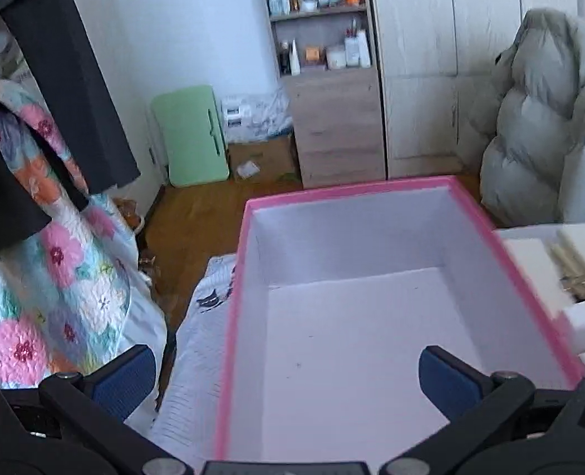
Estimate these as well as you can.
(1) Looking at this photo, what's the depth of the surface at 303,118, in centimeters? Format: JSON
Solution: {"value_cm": 202.2}
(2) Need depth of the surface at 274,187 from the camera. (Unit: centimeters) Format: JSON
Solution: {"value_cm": 228.5}
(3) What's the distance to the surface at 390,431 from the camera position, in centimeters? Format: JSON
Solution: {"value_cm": 29.0}
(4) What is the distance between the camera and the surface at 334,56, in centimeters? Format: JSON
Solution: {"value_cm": 189.7}
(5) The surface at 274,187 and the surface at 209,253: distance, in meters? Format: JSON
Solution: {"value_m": 0.621}
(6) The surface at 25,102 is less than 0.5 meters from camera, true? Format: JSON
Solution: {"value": false}
